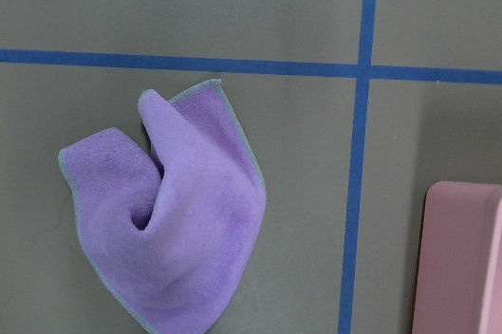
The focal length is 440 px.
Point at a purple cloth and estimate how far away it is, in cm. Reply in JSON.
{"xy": [168, 241], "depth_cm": 27.1}
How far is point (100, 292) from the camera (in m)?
0.353
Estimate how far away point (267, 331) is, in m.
0.351
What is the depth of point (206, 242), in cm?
31.0
